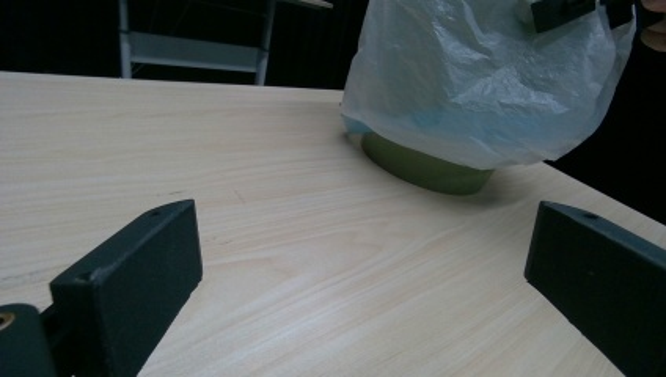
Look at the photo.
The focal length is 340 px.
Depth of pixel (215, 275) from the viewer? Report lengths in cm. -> 20.6 cm.
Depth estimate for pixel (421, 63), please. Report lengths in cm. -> 30.5 cm.
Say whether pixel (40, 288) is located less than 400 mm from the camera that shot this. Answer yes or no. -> Yes.
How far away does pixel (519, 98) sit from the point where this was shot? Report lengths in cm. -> 29.1 cm.
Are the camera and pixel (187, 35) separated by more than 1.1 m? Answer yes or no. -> Yes.
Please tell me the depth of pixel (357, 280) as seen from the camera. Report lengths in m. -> 0.233 m.
